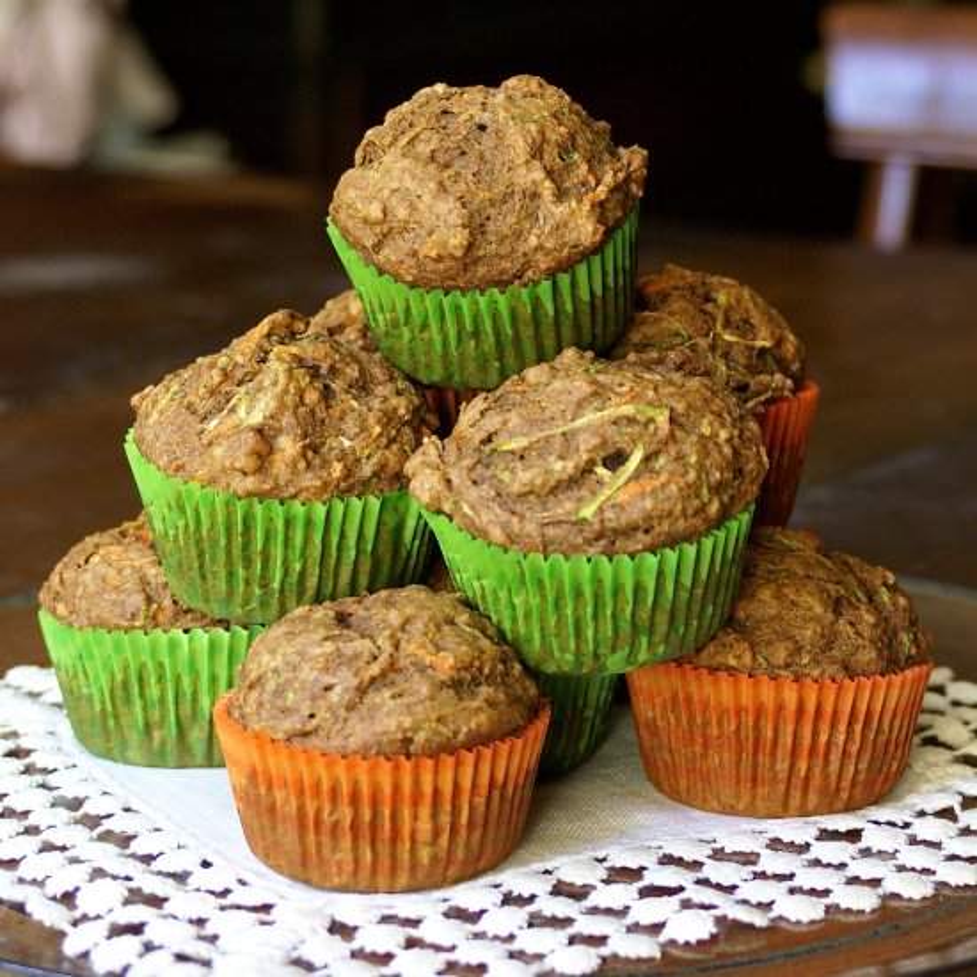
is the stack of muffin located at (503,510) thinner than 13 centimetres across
Nope.
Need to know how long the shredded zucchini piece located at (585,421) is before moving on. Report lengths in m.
0.038 metres.
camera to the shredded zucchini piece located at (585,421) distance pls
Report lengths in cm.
55.2 centimetres.
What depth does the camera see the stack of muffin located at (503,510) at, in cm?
55.0 centimetres.
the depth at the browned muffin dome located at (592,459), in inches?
21.6 inches.
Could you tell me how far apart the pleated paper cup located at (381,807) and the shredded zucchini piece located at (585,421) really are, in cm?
9.1 centimetres.
